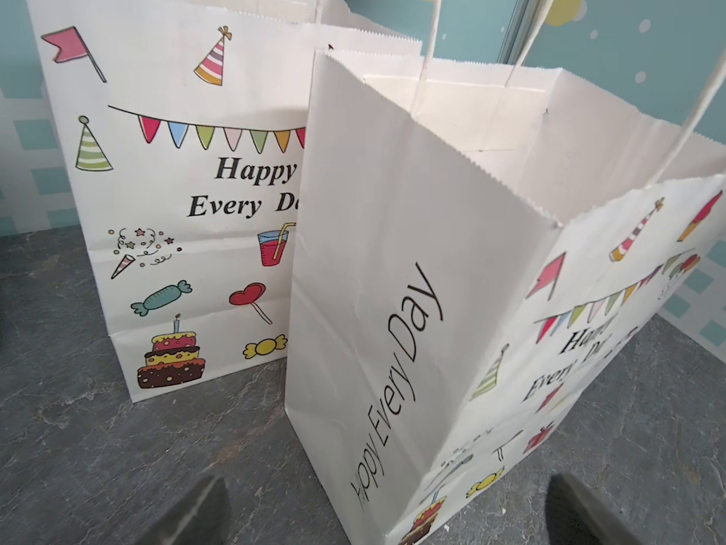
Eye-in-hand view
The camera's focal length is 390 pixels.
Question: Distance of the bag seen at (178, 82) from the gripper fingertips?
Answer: 21.1 cm.

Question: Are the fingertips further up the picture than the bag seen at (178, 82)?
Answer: No.

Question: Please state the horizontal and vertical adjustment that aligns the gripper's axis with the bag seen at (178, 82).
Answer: 10.5 cm to the left and 8.2 cm up.

